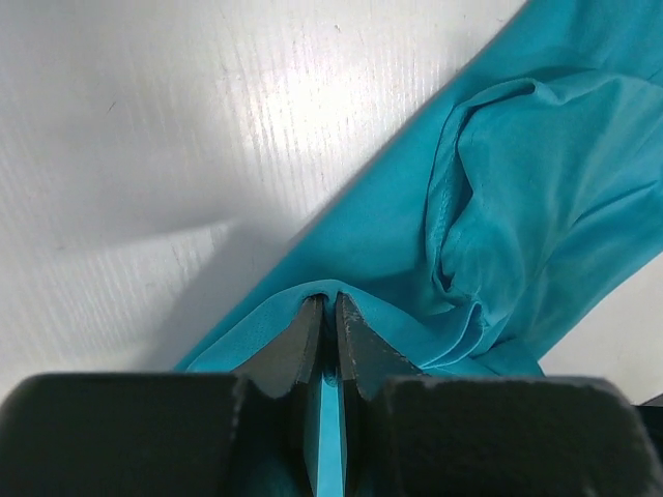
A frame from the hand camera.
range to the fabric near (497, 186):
21.2 centimeters.
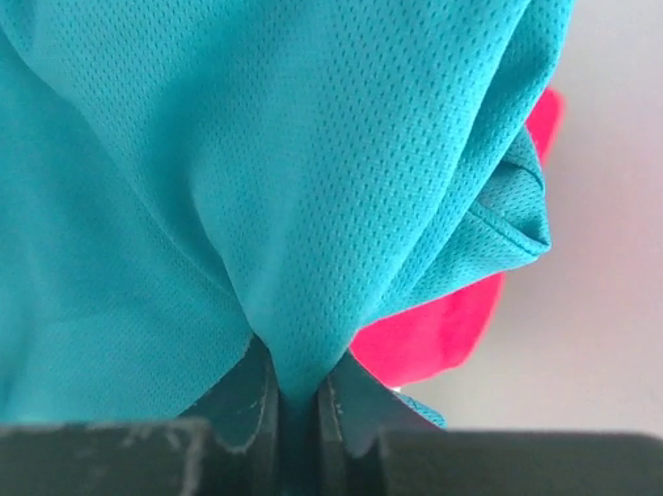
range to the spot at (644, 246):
38.0 centimeters.
